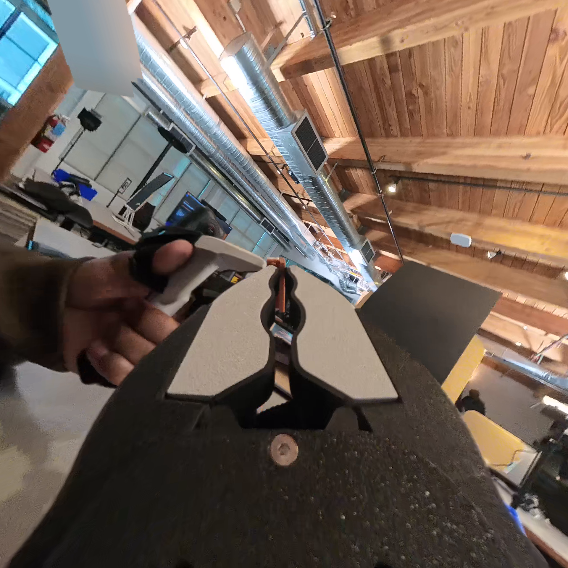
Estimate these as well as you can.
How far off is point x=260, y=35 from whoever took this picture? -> Approximately 2.75m
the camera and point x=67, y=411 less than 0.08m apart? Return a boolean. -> False
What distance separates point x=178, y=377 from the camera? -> Approximately 0.07m
